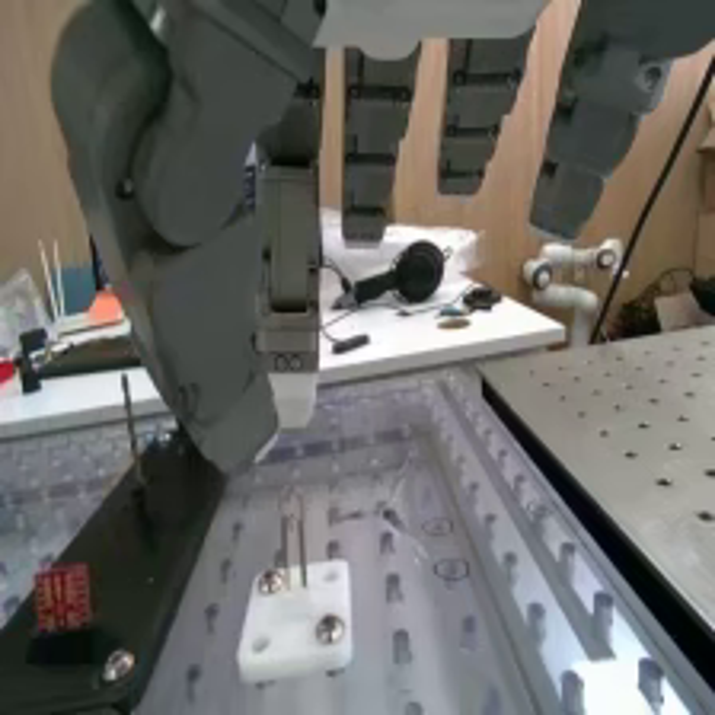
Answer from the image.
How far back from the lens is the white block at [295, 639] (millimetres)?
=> 152 millimetres
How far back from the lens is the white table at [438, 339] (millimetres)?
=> 712 millimetres
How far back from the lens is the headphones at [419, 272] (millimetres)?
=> 949 millimetres
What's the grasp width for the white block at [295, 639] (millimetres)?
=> 39 millimetres
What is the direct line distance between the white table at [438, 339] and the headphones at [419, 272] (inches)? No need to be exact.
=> 10 inches
